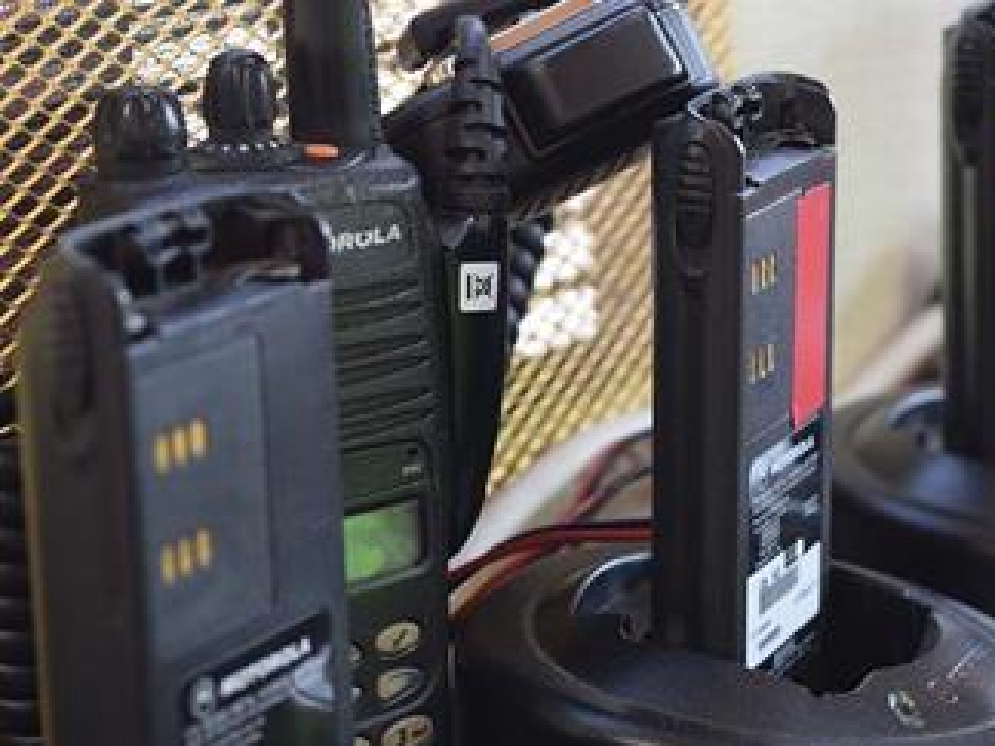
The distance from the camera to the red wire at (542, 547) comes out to 88.9 centimeters.
